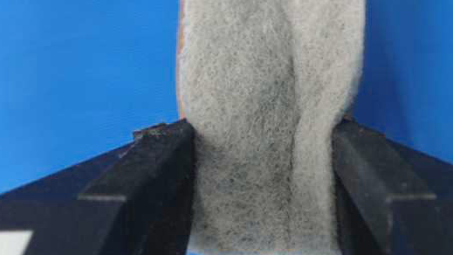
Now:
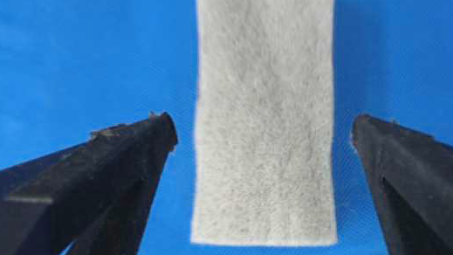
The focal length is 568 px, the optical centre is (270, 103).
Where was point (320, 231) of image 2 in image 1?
hidden
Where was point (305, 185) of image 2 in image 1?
hidden
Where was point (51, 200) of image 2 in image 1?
on the gripper
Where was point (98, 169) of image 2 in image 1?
on the gripper
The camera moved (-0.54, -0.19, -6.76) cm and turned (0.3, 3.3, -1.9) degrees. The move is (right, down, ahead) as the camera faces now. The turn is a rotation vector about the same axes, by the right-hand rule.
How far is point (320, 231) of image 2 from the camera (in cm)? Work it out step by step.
Same point in image 1: hidden, so can't triangulate
Depth ≈ 23.0 cm
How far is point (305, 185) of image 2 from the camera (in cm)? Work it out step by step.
Same point in image 1: hidden, so can't triangulate
Depth ≈ 23.3 cm
